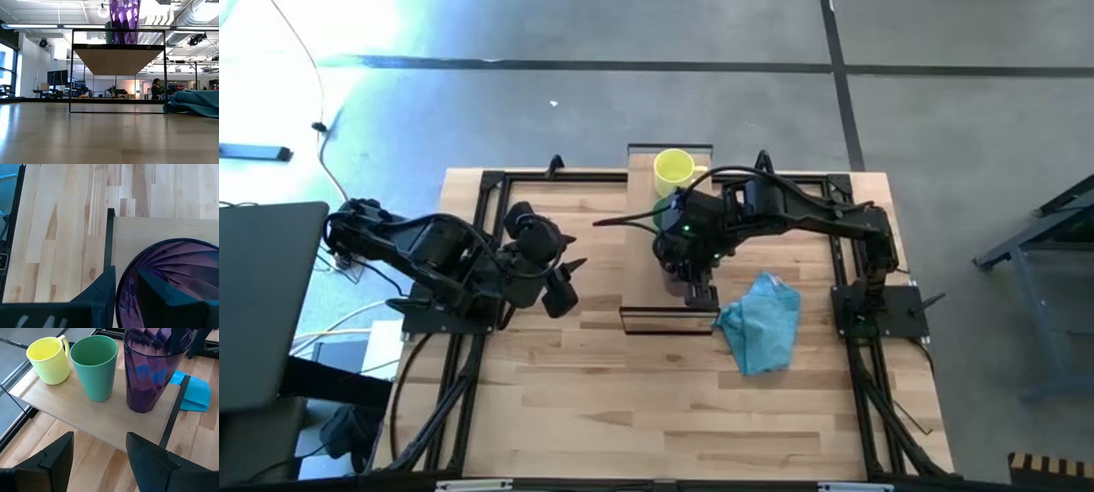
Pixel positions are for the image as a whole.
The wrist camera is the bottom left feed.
Fingers up or down in cam image for the yellow mug at (49, 360): Up
the purple tumbler at (151, 372) offset left or right of the gripper: Right: 8 centimeters
the yellow mug at (49, 360) approach depth from the fingertips: 25 centimeters
lateral and vertical gripper move to the green cup at (95, 367): Left: 0 centimeters, then up: 4 centimeters
